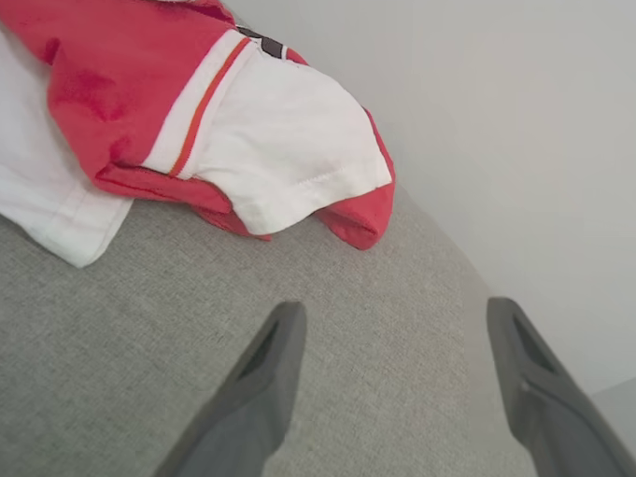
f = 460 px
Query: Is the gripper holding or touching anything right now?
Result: No, the gripper's jaws are open and there is nothing between them.
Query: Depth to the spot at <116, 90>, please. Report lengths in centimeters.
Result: 21.4
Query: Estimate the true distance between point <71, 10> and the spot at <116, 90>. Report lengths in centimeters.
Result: 4.3
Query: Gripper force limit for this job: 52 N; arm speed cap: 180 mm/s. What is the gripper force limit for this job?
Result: The gripper force limit is 52 N.
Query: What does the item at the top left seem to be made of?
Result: It seems to be made of soft fabric.
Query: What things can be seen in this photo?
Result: A crumpled red and white cloth item lies on a grey surface beside a pale wall, with two dark gripper fingers in front.
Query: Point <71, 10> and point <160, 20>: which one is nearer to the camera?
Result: point <71, 10>
